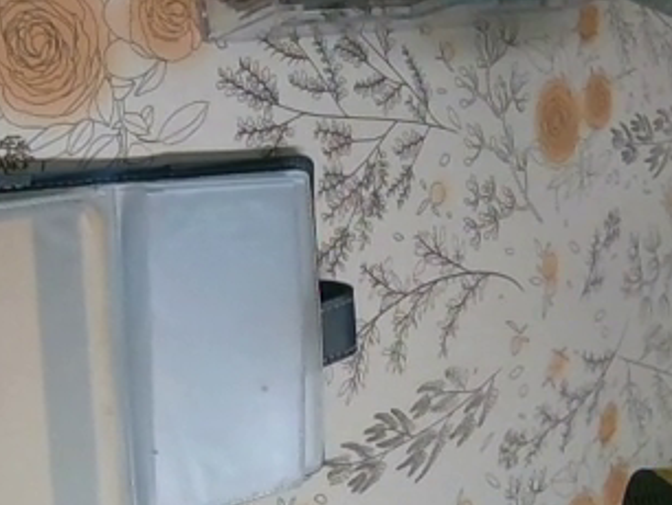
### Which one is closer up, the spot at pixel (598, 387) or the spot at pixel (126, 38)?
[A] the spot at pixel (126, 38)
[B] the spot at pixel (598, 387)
[A] the spot at pixel (126, 38)

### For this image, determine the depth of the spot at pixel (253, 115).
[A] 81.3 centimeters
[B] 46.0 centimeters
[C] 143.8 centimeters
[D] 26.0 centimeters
[D] 26.0 centimeters

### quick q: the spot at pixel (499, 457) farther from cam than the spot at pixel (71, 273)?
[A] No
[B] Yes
[B] Yes

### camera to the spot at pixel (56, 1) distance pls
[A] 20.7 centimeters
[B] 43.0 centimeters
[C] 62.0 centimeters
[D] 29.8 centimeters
[A] 20.7 centimeters

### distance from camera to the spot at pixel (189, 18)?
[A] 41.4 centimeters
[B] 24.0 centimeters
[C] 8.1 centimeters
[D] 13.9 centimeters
[B] 24.0 centimeters

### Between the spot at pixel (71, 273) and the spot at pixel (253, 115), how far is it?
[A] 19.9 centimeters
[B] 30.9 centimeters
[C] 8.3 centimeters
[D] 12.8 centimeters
[C] 8.3 centimeters

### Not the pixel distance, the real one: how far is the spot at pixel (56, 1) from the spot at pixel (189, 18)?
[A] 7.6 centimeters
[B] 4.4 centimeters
[B] 4.4 centimeters

